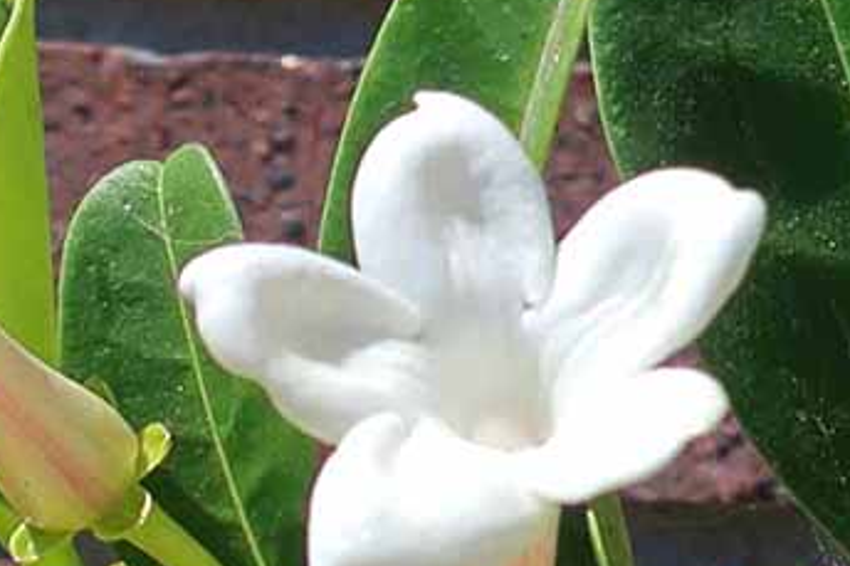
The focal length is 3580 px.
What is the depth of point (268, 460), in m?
0.390
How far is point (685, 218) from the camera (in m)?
0.291
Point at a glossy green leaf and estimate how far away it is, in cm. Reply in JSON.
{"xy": [520, 70], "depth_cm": 36.7}
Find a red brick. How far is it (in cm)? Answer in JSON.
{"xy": [82, 149], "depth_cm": 56.3}
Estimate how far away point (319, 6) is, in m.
0.571
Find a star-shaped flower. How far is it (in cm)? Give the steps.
Pixel: (478, 354)
Endpoints: (315, 493), (749, 191)
Size in pixels = √((749 − 315)² + (493 − 191)²) = 529 px
True size ≈ 4.4 cm
Depth = focal length × true size / size in pixels = 3580 × 4.4 / 529 = 29.8 cm
